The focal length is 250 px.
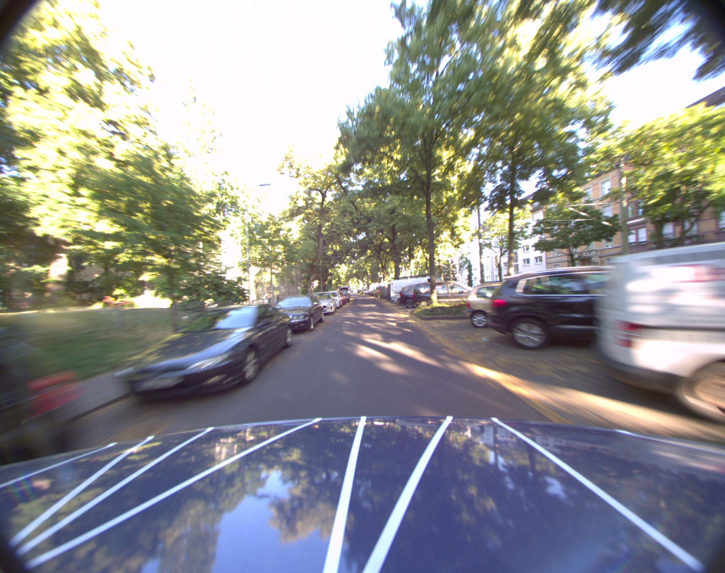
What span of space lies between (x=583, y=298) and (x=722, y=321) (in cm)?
272

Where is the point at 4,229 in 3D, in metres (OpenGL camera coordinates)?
(-19.76, 3.29, -13.99)

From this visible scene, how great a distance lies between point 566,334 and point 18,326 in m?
14.0

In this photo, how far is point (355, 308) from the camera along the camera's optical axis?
2109 centimetres

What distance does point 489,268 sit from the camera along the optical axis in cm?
6457

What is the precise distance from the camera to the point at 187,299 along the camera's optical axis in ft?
46.3

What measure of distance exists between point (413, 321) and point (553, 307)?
6979 millimetres

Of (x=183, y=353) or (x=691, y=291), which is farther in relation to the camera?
(x=183, y=353)

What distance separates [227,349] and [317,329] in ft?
21.9

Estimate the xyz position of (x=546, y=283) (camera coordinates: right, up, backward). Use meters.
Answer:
(3.85, 0.13, -5.36)

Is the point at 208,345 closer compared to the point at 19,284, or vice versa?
the point at 208,345

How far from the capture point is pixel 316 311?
10.9m

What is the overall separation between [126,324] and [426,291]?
43.1 ft

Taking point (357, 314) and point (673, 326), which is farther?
point (357, 314)

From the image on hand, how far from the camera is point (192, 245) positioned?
7.89m

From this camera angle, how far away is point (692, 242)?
84.7ft

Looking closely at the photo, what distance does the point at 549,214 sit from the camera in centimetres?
2549

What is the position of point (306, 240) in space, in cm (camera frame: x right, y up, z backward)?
(-562, 470, -2473)

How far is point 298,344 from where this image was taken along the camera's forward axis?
8063 millimetres

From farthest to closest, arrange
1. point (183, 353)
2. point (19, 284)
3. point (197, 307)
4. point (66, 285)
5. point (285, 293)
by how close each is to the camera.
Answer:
point (285, 293)
point (66, 285)
point (197, 307)
point (19, 284)
point (183, 353)

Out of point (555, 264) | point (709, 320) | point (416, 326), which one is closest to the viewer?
point (709, 320)

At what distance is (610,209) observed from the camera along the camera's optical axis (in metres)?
34.7

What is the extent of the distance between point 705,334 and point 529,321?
2.91m
